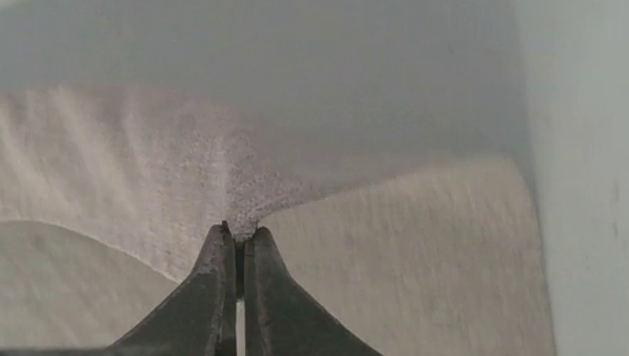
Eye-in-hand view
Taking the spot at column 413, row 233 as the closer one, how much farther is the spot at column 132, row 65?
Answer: ~0.066 meters
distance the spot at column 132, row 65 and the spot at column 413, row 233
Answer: ~0.206 meters
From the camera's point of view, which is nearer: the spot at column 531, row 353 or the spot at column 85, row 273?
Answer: the spot at column 531, row 353
